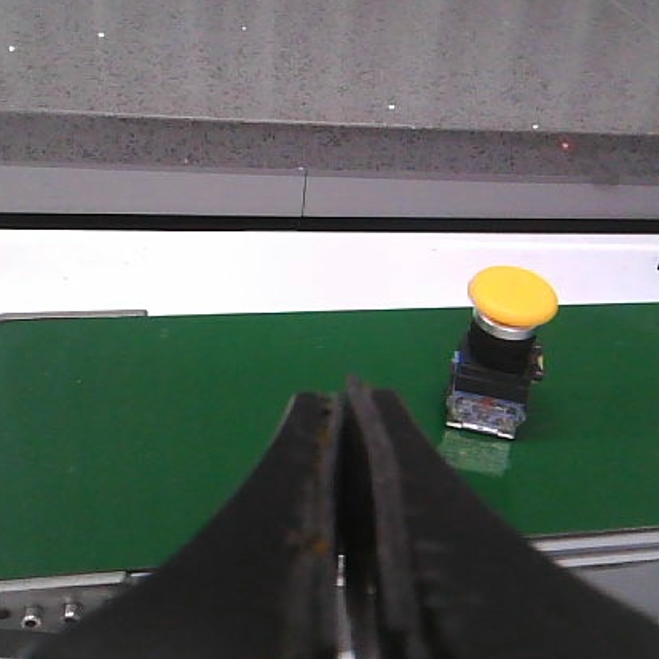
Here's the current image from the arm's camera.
camera depth of the pale yellow button at pixel (514, 297) (cm) = 33
the pale yellow button at pixel (514, 297) to the green conveyor belt at pixel (109, 434) dist (cm) = 19
the pale yellow button at pixel (514, 297) aperture needed (cm) = 4
